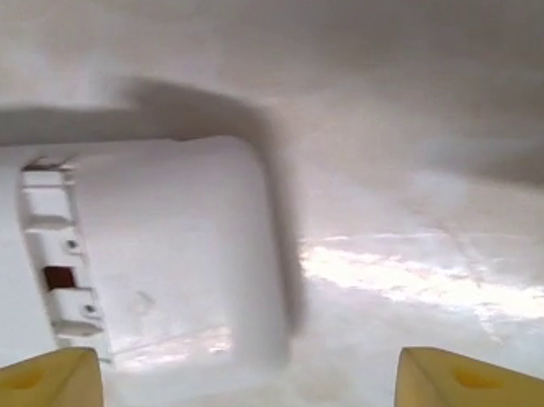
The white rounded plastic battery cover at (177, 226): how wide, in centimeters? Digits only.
3.9

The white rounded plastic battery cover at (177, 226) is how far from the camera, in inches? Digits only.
5.0

